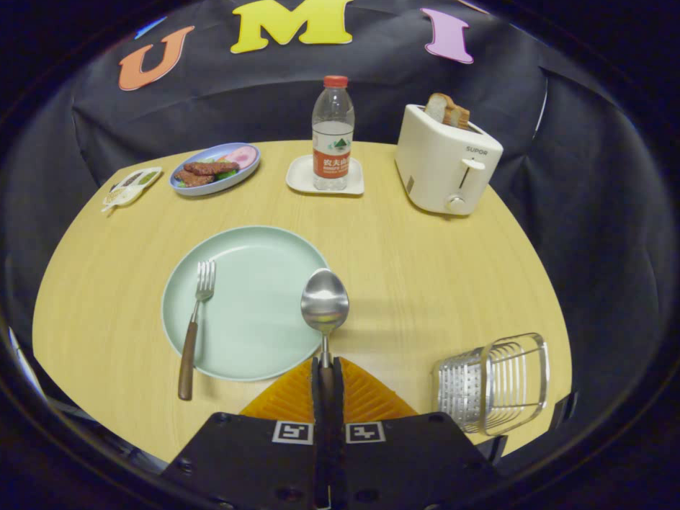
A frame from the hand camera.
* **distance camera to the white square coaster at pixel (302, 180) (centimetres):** 41.3
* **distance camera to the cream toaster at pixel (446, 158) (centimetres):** 27.8
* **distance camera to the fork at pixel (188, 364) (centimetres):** 15.6
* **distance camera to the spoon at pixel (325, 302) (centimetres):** 16.9
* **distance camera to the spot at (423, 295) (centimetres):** 27.3
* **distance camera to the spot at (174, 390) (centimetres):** 16.1
